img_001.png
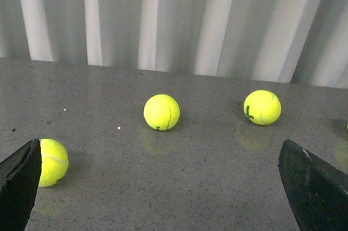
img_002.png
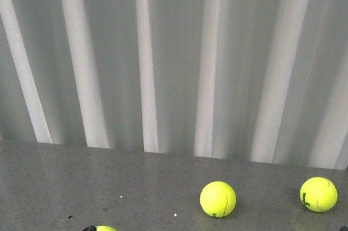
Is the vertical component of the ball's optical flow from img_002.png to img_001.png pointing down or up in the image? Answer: up
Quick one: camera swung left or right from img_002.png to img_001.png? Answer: right
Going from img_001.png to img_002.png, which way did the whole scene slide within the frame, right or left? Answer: right
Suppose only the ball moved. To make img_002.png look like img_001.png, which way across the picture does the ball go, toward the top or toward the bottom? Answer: toward the top
